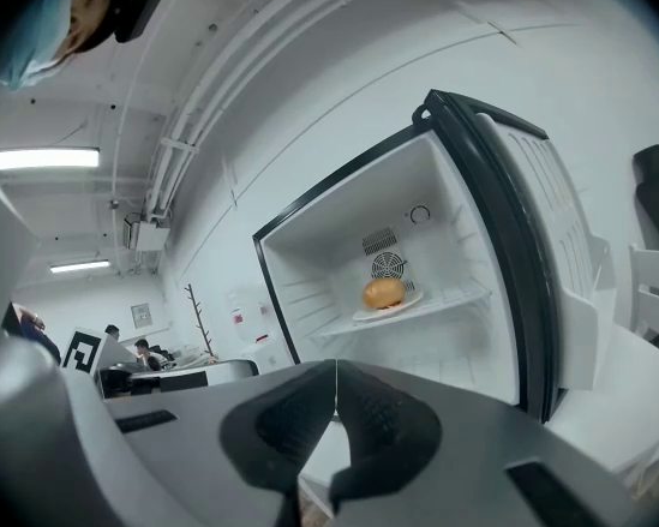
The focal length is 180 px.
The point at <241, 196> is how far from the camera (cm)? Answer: About 153.4 cm.
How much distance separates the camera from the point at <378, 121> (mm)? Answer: Roughly 875 mm from the viewpoint.
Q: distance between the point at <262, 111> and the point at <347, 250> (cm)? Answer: About 173.2 cm apart.
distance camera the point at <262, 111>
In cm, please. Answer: It's about 134.9 cm away.
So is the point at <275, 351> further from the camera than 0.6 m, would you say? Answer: Yes.
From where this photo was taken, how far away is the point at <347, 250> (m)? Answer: It's about 0.508 m away.
